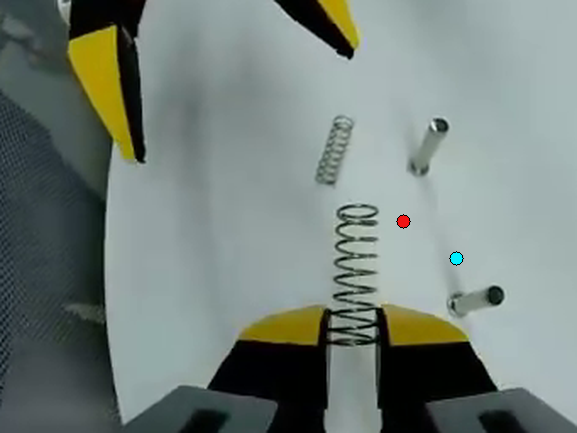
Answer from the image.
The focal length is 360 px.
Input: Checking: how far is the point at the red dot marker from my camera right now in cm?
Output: Depth: 24.0 cm.
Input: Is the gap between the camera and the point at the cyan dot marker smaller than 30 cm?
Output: Yes
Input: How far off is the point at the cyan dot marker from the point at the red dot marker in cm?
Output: Around 4.6 cm, point to point.
